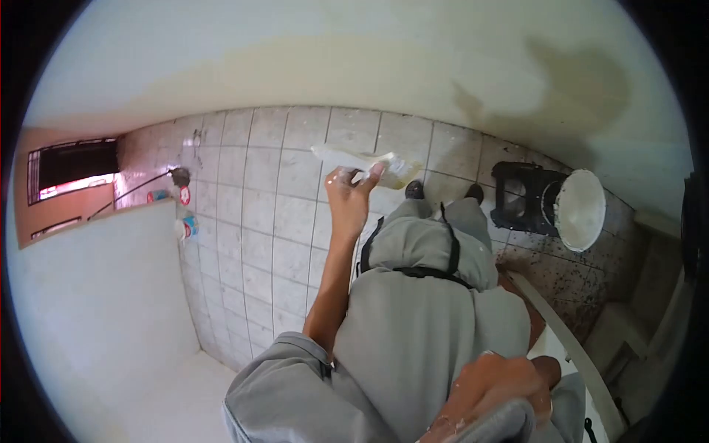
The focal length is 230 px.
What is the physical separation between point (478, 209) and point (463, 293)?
1.663ft

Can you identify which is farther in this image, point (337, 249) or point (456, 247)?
point (456, 247)

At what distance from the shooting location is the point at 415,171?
341 millimetres

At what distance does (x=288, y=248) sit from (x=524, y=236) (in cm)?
158.8

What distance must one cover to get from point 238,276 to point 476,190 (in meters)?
1.903

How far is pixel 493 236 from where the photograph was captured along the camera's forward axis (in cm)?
116.5

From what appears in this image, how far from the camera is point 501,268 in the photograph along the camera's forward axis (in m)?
1.180

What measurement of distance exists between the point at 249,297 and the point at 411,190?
1592 millimetres

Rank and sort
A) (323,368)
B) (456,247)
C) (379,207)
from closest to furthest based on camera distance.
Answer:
(323,368) < (456,247) < (379,207)

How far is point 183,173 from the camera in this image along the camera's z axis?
5.283 feet

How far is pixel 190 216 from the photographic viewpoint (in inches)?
66.80

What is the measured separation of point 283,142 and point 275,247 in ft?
2.419

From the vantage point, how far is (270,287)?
5.516ft

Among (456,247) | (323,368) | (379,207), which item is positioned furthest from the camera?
(379,207)

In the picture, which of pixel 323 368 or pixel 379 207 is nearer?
pixel 323 368

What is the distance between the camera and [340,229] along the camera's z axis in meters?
0.298

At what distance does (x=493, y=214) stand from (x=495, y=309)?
3.511 feet

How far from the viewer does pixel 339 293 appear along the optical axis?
331 millimetres

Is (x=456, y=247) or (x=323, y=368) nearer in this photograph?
(x=323, y=368)

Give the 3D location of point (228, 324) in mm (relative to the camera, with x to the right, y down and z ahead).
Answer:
(-1351, 1014, 2005)

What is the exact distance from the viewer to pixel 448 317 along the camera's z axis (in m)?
0.248

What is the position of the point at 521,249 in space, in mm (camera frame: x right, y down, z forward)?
(1046, 117, 1133)

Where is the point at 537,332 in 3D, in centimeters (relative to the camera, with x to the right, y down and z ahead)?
(74.7, 41.9, 62.5)
